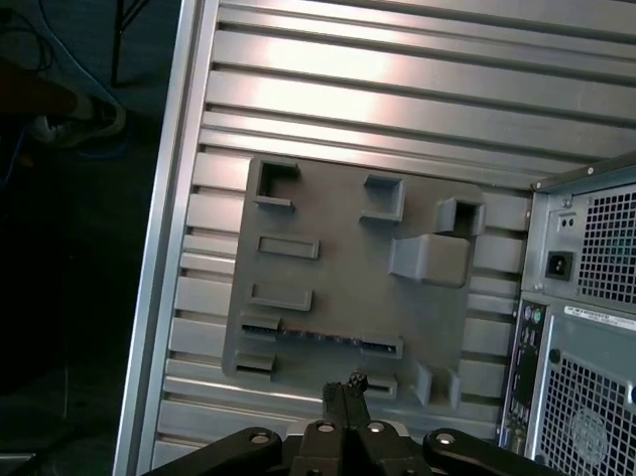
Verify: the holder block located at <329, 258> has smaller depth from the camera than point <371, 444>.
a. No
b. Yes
a
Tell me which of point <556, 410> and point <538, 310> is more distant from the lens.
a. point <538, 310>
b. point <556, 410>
a
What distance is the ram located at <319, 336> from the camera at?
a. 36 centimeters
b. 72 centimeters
a
